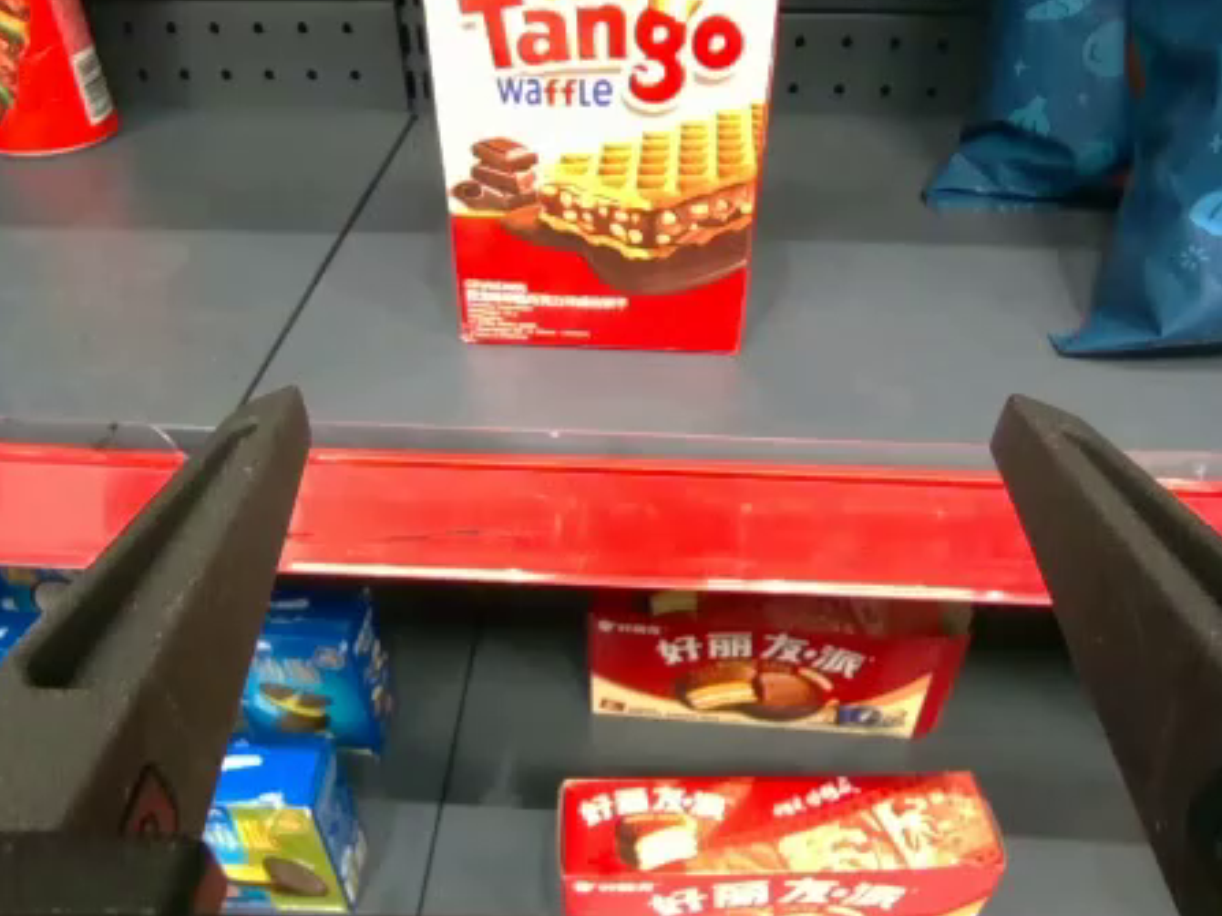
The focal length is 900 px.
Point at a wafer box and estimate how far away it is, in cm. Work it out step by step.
Position in the image: (605, 140)
Edge pixels: (441, 154), (761, 154)
Size in pixels = 761 − 441 = 320 px
True size ≈ 9.7 cm
Distance from the camera = focal length × true size ÷ size in pixels = 900 × 9.7 ÷ 320 = 27.3 cm
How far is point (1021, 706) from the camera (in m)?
0.64
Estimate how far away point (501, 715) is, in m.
0.64
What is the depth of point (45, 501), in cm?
28.8
